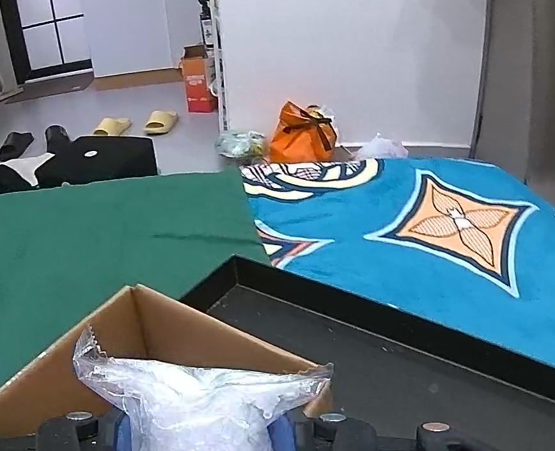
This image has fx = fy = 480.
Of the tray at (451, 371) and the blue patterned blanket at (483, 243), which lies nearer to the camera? The tray
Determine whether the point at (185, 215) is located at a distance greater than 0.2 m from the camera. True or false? True
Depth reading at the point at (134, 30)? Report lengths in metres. 2.490 m
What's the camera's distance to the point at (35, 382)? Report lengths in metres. 0.244 m
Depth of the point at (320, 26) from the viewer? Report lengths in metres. 1.476 m
